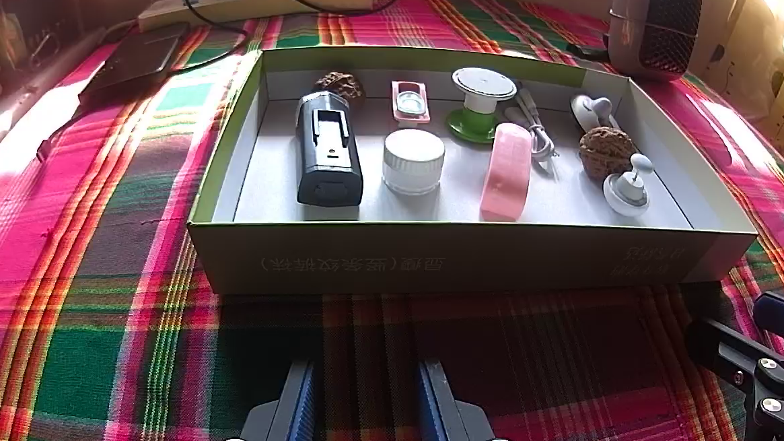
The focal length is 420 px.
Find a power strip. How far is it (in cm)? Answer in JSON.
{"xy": [256, 0], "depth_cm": 35.5}
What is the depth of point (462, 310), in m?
0.146
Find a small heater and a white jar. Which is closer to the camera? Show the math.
Small heater: pixel (658, 10), depth: about 25.4 cm
White jar: pixel (412, 162), depth: about 16.9 cm
Comparison: 16.9 < 25.4
Closer to the camera: white jar
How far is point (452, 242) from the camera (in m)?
0.126
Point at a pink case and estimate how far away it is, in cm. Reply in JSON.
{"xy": [506, 171], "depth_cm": 16.1}
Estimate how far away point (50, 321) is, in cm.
13.7
